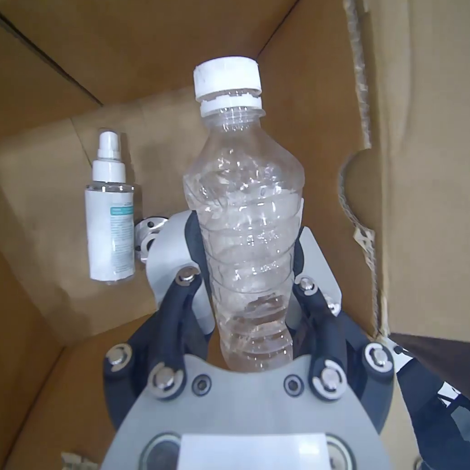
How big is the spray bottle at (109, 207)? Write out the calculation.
Actual span ~ 13.7 cm
Edge pixels: (109, 130), (109, 282)
Apparent span = 282 - 130 = 152 px
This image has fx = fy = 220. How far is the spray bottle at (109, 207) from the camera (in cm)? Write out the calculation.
Depth = focal length * actual span / apparent span = 220 * 13.7 / 152 = 19.8 cm
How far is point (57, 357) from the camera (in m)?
0.23
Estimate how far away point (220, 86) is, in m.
0.09
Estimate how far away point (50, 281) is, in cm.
22.3
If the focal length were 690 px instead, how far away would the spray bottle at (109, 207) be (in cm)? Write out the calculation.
Depth = focal length * actual span / apparent span = 690 * 13.7 / 152 = 62.2 cm
